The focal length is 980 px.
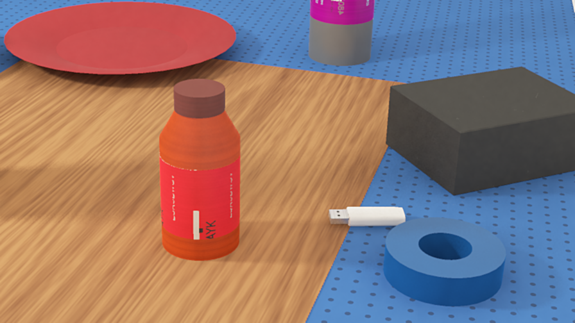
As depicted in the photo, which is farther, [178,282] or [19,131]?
[19,131]

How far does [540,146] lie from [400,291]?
7.53 inches

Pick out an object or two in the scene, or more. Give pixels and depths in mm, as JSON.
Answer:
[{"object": "bottle", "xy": [199, 174], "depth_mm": 570}, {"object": "plate", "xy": [120, 38], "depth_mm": 956}, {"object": "plug", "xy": [368, 216], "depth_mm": 636}, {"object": "box", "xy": [484, 128], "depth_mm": 669}]

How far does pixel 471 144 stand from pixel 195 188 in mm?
205

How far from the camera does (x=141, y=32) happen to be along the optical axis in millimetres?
974

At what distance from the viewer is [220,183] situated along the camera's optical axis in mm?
577

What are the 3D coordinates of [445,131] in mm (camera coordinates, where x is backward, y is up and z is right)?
(-678, 21, 109)

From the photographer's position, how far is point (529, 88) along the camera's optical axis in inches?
29.07

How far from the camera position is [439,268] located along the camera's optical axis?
56.0 cm

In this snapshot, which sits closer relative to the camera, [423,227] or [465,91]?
[423,227]

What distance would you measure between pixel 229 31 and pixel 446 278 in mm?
462

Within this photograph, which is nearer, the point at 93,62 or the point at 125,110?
the point at 125,110

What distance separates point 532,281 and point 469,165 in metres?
0.116

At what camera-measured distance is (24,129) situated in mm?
764

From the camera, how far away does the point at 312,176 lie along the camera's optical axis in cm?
70.3

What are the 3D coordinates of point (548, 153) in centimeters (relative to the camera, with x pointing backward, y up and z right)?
(-70.4, 0.6, 18.7)

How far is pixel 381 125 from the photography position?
0.791m

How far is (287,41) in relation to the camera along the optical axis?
97.5cm
